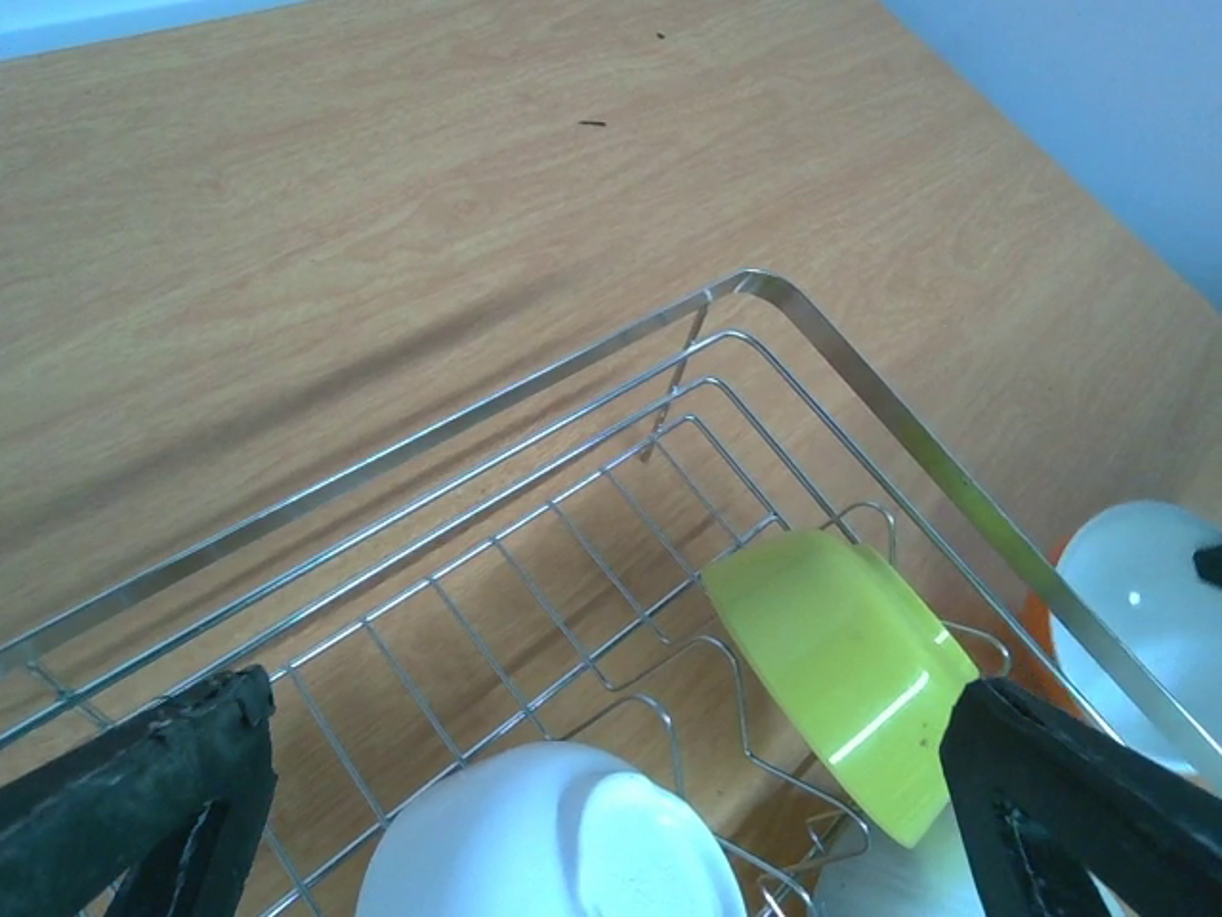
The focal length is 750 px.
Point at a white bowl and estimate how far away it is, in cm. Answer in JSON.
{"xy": [548, 830], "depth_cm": 17.7}
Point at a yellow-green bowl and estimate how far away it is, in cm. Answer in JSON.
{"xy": [846, 648], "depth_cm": 22.2}
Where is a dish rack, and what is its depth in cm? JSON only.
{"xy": [447, 616], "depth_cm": 30.9}
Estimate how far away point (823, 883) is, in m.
0.27
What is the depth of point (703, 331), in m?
0.43
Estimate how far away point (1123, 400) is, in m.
0.51
